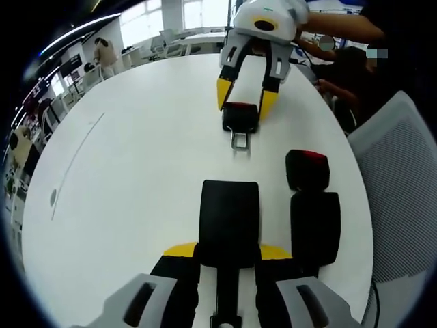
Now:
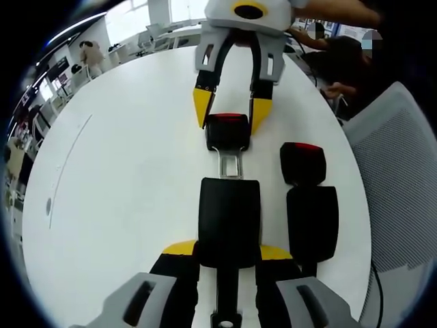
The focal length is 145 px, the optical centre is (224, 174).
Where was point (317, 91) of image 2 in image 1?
[323, 101]
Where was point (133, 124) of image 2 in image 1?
[145, 125]
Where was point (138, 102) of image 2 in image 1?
[150, 104]
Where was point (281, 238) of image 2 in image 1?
[284, 241]
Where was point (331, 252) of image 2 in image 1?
[333, 257]
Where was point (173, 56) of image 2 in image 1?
[186, 62]
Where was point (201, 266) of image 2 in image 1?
[202, 266]
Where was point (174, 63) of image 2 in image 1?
[186, 69]
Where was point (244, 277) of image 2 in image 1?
[244, 278]
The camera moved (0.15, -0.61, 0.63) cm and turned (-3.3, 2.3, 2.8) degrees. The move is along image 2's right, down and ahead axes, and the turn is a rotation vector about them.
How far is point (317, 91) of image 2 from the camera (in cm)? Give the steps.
Same point in image 1: (323, 101)
Lens distortion: too large to triangulate
Estimated depth ~ 24.8 cm
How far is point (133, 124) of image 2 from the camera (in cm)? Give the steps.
Same point in image 1: (145, 125)
Lens distortion: too large to triangulate
Estimated depth ~ 19.1 cm
